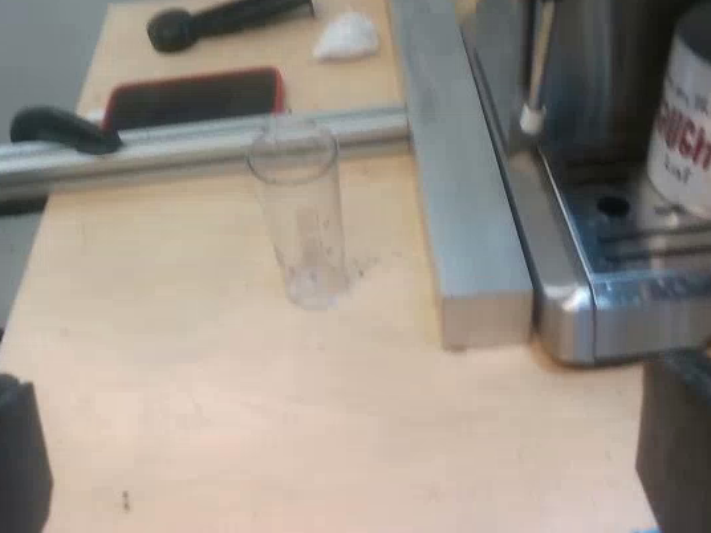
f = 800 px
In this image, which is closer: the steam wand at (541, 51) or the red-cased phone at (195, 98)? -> The steam wand.
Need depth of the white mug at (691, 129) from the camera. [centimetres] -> Around 42.1 cm.
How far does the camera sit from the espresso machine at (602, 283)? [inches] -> Depth: 16.7 in.
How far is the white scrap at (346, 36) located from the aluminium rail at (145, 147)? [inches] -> Somewhere around 7.9 in.
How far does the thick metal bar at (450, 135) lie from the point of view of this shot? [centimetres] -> Depth: 53.6 cm.
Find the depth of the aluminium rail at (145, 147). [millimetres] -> Roughly 601 mm.
